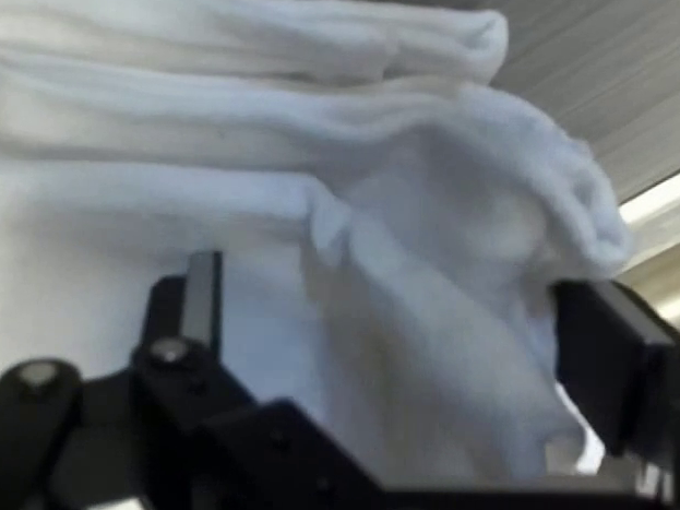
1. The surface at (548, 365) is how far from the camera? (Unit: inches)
6.5
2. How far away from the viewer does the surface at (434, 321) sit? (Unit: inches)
6.3
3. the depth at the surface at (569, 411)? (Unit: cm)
15.6
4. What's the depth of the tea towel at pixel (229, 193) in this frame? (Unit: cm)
15.2
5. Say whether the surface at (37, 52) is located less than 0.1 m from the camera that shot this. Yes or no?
no
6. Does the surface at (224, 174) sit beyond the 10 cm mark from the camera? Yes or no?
yes
